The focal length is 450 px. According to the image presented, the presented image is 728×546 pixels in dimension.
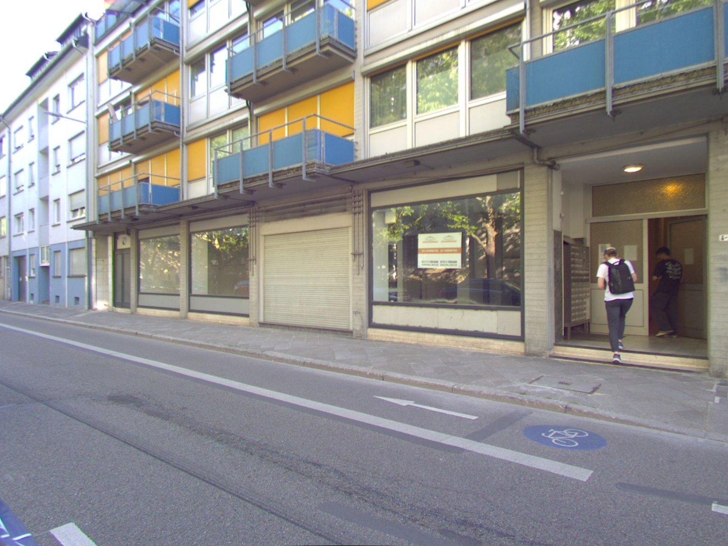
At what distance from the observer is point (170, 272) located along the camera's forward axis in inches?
754

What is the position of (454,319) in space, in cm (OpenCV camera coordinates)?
(179, 90, 911)

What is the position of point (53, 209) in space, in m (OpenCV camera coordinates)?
(-17.31, -3.46, 24.55)

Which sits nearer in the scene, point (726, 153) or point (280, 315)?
point (726, 153)

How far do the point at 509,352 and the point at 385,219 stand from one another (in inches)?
165

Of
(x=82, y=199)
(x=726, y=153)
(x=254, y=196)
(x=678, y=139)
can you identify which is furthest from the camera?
(x=82, y=199)

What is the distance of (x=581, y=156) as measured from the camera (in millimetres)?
7794

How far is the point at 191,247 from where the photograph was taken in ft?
51.1

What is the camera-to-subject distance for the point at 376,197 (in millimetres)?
10360

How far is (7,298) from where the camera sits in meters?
32.0

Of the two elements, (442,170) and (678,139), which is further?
(442,170)

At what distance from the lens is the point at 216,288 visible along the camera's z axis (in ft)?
68.4

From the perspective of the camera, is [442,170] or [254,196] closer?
[442,170]

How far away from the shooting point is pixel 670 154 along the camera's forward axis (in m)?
7.59

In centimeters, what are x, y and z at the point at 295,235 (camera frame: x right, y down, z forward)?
(-183, -97, 1206)

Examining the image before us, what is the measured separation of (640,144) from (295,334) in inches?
324

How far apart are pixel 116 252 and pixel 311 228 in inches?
482

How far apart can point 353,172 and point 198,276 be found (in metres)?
8.70

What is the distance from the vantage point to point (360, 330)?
34.3 ft

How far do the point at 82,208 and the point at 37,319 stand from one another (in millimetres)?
5897

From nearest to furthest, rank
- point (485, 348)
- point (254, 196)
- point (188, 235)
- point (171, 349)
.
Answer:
point (485, 348) < point (171, 349) < point (254, 196) < point (188, 235)

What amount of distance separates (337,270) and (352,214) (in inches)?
54.3

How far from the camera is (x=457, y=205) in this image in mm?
9918
